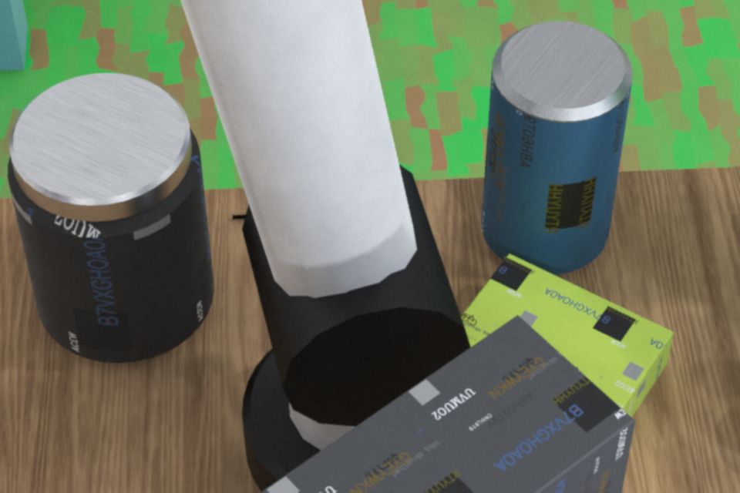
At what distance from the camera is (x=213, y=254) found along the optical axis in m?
0.967

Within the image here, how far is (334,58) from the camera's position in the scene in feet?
2.146

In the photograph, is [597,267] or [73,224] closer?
[73,224]

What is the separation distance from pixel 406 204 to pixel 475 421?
13.6 cm

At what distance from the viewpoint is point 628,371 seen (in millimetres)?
886

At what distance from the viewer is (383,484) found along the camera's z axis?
2.046ft

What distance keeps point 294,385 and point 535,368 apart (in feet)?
0.477

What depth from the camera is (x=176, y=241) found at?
868mm

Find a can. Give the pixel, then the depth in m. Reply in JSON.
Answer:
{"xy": [554, 144], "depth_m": 0.877}

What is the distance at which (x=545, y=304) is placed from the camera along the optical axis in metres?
0.911

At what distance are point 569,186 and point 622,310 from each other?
66 mm

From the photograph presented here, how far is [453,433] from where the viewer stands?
2.088ft

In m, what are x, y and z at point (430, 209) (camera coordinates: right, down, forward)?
(0.032, -0.019, 0.986)

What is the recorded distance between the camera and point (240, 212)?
0.985 meters

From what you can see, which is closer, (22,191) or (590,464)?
(590,464)

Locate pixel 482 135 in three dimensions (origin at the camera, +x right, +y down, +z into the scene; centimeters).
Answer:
(13.7, -13.6, 230.5)

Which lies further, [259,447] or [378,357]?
[259,447]

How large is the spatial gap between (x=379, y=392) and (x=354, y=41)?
7.23 inches
